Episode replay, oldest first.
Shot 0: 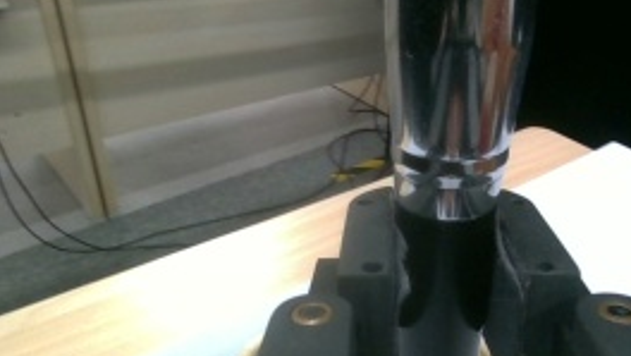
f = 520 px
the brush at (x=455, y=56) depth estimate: 0.07 m
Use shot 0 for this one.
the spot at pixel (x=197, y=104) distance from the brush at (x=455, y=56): 1.48 m
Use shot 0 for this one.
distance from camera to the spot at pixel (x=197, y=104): 1.50 m
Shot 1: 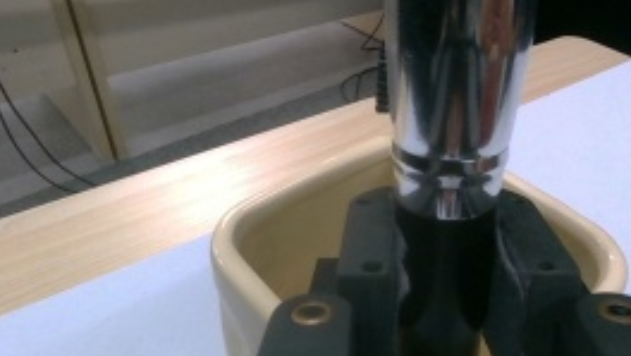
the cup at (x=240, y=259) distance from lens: 0.12 m
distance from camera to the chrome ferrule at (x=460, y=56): 0.07 m
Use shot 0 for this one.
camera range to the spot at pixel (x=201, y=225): 1.52 m
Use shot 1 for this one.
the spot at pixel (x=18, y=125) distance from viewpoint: 1.32 m
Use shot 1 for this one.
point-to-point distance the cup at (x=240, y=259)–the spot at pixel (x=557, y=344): 0.07 m
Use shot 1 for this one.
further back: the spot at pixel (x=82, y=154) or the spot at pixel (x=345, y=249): the spot at pixel (x=82, y=154)
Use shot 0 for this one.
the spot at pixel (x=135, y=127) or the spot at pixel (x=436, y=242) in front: the spot at pixel (x=436, y=242)
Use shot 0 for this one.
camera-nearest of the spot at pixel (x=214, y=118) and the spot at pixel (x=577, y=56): the spot at pixel (x=577, y=56)
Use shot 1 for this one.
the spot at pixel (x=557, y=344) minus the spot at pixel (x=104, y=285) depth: -0.18 m
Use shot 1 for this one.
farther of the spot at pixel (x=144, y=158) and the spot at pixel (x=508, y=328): the spot at pixel (x=144, y=158)
